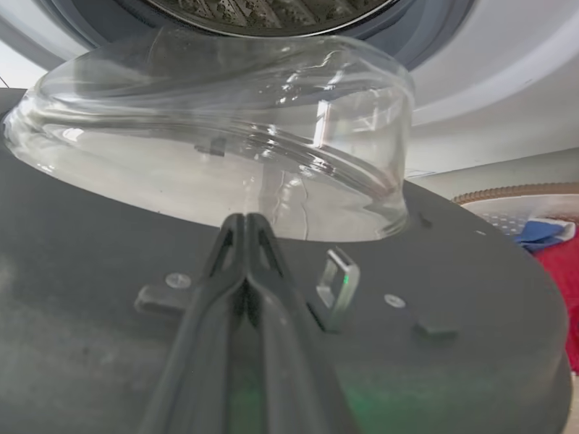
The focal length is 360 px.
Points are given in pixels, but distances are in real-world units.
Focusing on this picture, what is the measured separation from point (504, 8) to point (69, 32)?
14.48 inches

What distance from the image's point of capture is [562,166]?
1.645 feet

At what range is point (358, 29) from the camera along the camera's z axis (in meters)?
0.376

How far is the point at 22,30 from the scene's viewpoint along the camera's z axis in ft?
1.024

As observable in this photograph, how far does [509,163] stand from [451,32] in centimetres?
35.8

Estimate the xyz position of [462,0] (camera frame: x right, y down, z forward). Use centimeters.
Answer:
(11.8, -14.9, 25.5)

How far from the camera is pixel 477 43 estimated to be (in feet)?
0.984

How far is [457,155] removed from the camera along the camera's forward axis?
0.549 m

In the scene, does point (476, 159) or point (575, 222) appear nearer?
point (575, 222)

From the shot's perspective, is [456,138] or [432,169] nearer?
[456,138]

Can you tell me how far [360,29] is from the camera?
371mm

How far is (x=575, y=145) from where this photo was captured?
46.6 cm

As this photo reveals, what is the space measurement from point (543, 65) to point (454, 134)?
0.164m

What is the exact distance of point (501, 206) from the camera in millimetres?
472

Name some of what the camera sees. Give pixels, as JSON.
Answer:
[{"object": "metal latch", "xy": [337, 287]}]

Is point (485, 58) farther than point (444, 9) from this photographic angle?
Yes

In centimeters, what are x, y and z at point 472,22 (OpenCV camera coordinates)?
(13.4, -14.4, 27.6)

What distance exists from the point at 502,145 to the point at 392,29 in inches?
9.73
